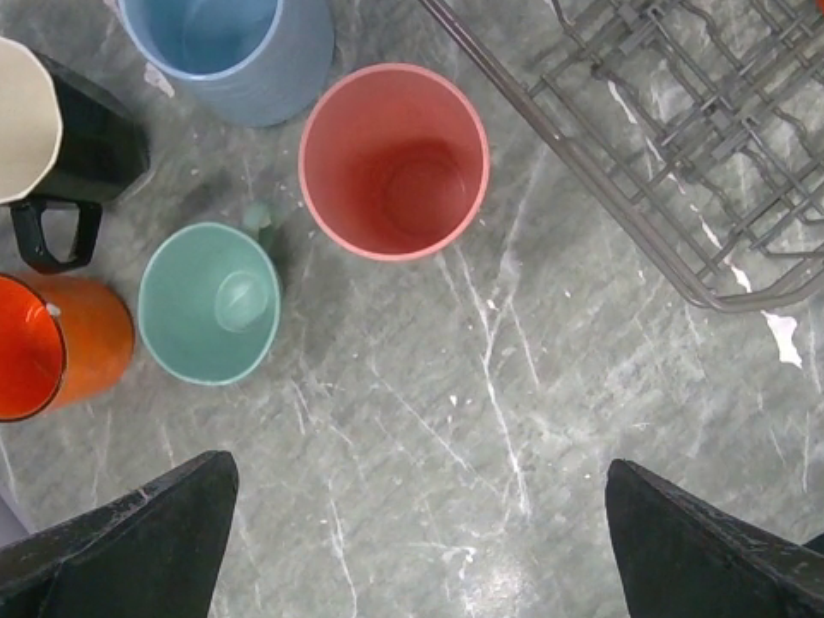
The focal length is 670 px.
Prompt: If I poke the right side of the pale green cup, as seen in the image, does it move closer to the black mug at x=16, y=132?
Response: Yes

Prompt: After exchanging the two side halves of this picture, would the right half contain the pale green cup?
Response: Yes

